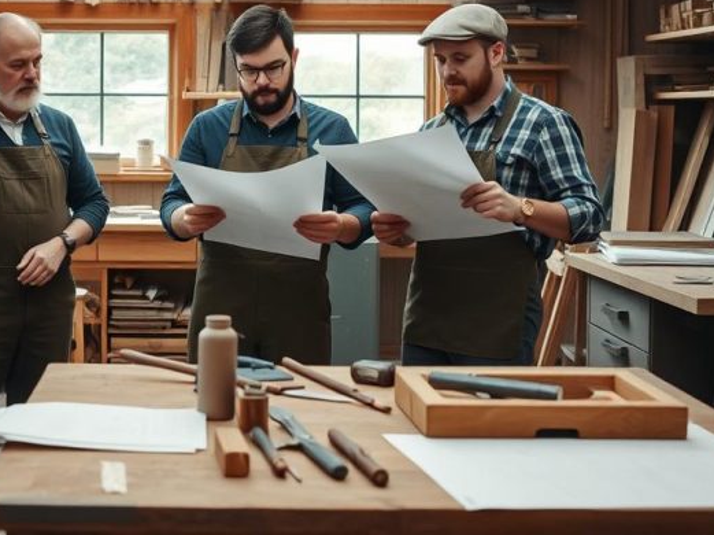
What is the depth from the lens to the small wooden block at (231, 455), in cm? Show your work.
Edges: (227, 425), (236, 479)
Real size across the view ~ 8.2 cm
Apparent size = sqrt((236 - 227)**2 + (479 - 425)**2) = 55 px
Focal length ~ 1200 px
Distance = focal length * real size / apparent size = 1200 * 8.2 / 55 = 178.9 cm
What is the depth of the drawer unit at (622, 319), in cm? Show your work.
Edges: (589, 279), (647, 351)
Real size across the view ~ 33.8 cm
Apparent size = sqrt((647 - 589)**2 + (351 - 279)**2) = 92 px
Distance = focal length * real size / apparent size = 1200 * 33.8 / 92 = 440.9 cm
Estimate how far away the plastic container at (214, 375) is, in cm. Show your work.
Edges: (218, 315), (216, 421)
Real size across the view ~ 19.1 cm
Apparent size = sqrt((218 - 216)**2 + (421 - 315)**2) = 106 px
Distance = focal length * real size / apparent size = 1200 * 19.1 / 106 = 216.2 cm
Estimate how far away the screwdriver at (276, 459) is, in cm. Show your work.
Edges: (255, 426), (294, 481)
Real size across the view ~ 10.6 cm
Apparent size = sqrt((294 - 255)**2 + (481 - 426)**2) = 67 px
Distance = focal length * real size / apparent size = 1200 * 10.6 / 67 = 189.9 cm
